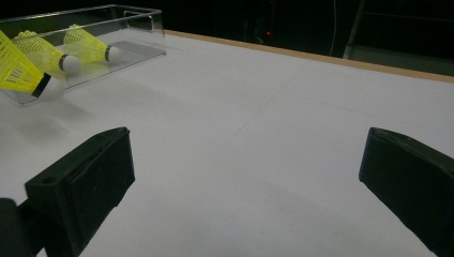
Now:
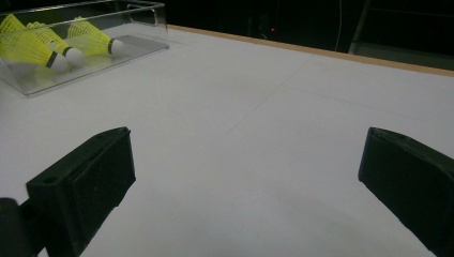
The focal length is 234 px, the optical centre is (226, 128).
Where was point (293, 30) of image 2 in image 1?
[289, 34]
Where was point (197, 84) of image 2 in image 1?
[195, 91]
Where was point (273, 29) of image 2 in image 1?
[269, 33]
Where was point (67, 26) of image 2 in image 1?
[63, 34]
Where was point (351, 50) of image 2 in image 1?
[346, 55]
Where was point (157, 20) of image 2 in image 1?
[154, 26]
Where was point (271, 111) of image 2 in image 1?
[270, 118]
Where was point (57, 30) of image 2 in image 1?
[51, 39]
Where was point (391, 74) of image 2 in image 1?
[387, 79]
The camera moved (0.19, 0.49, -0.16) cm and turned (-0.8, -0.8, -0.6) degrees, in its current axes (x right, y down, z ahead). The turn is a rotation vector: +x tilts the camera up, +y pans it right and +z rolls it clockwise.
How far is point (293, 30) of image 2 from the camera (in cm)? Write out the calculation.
Same point in image 1: (289, 34)
Lens distortion: small
Corrected for the turn = (289, 34) rotated by (0.8, 0.8, 0.6) degrees = (294, 30)
Parallax in x = 294 - 293 = 1 px, too small to triangulate
Estimated depth ~ 174.1 cm
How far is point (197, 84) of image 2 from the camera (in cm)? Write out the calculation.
Same point in image 1: (195, 91)
Lens distortion: small
Corrected for the turn = (195, 91) rotated by (0.8, 0.8, 0.6) degrees = (199, 87)
Parallax in y = 87 - 84 = 3 px, too small to triangulate
Estimated depth ~ 32.3 cm
